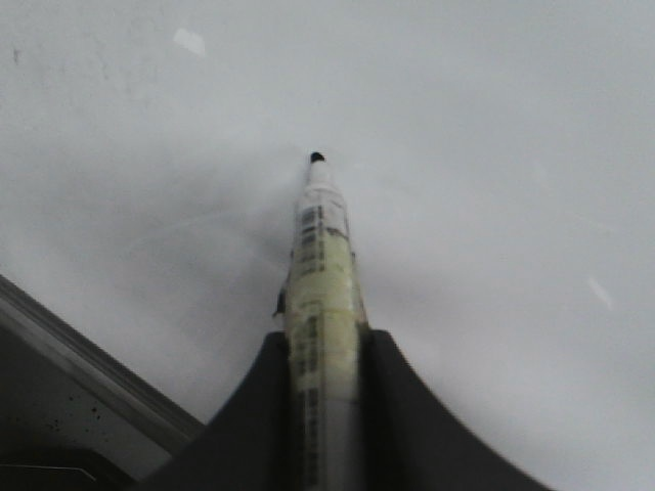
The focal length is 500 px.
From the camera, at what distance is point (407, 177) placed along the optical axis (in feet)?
0.538

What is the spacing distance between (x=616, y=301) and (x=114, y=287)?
0.184m

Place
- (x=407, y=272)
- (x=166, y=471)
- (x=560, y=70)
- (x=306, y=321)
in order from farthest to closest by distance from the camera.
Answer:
(x=407, y=272), (x=560, y=70), (x=306, y=321), (x=166, y=471)

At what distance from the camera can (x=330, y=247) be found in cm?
12.0

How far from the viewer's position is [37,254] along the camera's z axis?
8.32 inches

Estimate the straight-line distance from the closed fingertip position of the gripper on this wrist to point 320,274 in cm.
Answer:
2.3

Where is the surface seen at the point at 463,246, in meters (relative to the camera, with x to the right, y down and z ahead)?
(0.043, 0.004, 0.165)

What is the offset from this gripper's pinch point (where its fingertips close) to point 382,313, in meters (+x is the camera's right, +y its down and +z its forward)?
(0.017, -0.004, 0.061)

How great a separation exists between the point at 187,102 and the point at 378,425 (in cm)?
13.4

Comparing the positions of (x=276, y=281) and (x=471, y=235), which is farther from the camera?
(x=276, y=281)

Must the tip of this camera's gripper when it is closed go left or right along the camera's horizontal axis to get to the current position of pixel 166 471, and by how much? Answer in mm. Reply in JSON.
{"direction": "left", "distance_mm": 22}

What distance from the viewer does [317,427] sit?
0.089 m

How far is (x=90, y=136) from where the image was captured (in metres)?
0.190

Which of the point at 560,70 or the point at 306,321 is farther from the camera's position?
the point at 560,70

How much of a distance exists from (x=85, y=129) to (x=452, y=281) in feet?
0.479

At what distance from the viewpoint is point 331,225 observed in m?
0.126

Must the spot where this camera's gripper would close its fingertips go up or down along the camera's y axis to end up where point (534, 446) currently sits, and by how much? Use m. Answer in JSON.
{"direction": "down", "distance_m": 0.042}

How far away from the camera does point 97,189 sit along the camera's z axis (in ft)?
0.640

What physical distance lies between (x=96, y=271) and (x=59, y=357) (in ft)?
0.144

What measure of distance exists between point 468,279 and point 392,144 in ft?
0.169

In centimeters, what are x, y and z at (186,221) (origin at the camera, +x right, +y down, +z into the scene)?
(-5.5, -0.5, 18.9)

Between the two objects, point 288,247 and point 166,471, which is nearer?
point 166,471

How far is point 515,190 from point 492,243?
18mm

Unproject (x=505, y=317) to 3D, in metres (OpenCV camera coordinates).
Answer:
(0.058, 0.027, 0.167)

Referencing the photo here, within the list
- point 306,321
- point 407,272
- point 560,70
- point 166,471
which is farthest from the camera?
point 407,272

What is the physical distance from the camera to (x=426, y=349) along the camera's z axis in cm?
17.7

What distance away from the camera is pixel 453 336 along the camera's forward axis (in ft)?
0.569
